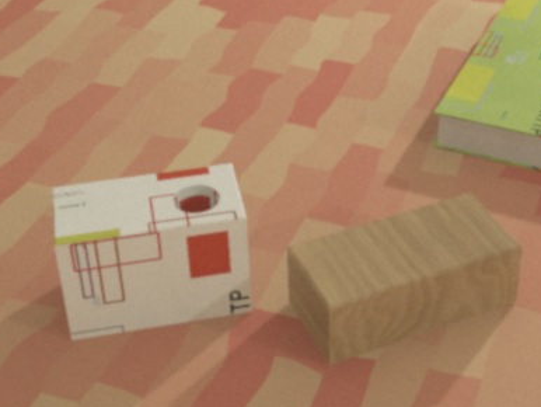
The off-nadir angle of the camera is 53°.
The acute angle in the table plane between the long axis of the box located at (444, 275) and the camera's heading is 69°.
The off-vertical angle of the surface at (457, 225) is 90°.
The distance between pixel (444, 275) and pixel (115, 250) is 113 millimeters.
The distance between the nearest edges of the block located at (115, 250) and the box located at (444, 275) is 14 millimeters.
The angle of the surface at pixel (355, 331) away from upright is 0°.
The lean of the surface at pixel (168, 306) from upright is 0°.
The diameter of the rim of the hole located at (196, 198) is 17 millimeters.
